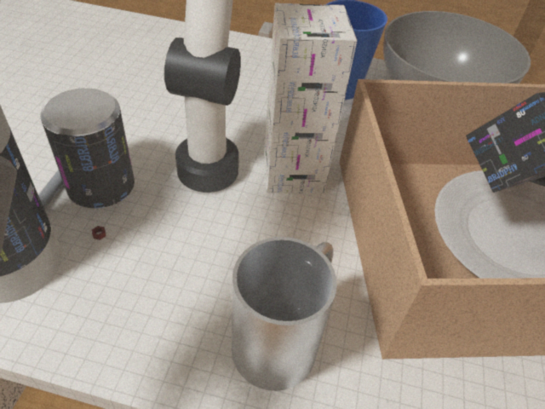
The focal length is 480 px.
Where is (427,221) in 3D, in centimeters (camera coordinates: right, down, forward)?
(17.5, 1.9, 54.3)

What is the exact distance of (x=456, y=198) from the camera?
21.80 inches

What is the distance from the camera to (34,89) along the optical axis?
0.66 m

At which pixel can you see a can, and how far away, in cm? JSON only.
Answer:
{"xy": [89, 146], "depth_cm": 45.9}

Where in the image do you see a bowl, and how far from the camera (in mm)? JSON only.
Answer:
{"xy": [452, 49], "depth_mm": 745}

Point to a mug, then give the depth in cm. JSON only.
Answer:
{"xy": [280, 295], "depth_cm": 42.8}

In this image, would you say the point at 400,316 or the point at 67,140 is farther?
the point at 67,140

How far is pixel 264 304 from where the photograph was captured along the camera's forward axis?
1.436 ft

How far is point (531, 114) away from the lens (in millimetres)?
411

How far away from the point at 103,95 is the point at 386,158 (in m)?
0.28

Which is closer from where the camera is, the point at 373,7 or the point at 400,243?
the point at 400,243

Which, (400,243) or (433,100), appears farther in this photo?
(433,100)

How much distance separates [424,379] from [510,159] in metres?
0.21

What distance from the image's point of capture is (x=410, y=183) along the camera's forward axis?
0.58 metres

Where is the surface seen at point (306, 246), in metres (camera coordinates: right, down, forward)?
(0.026, 0.032, 0.369)

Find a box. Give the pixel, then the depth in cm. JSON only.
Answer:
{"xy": [306, 95], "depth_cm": 46.1}

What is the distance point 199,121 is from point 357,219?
0.641ft

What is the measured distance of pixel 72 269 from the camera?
1.545 ft

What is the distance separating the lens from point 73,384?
396mm

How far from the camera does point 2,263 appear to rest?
40.5 centimetres

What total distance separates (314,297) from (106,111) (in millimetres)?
267
